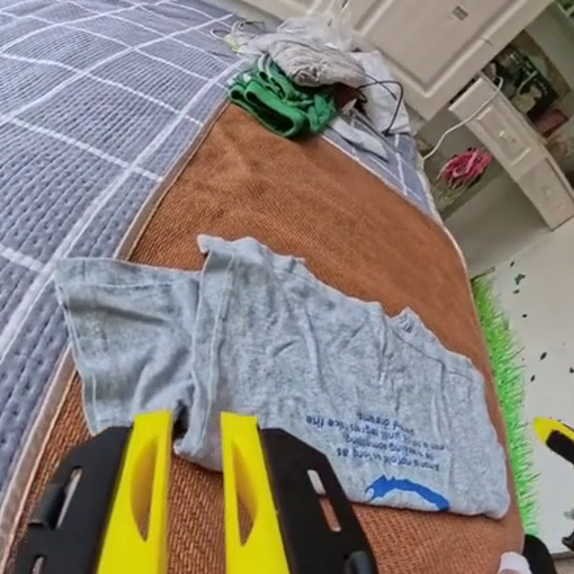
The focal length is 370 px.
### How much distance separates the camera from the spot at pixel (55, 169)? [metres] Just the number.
0.606

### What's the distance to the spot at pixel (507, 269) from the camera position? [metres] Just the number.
3.310

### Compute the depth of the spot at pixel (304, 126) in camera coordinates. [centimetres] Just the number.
127.5

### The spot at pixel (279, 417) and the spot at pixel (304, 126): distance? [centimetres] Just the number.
105.3

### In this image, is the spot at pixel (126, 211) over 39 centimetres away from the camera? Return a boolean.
true

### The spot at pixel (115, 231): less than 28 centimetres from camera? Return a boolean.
false

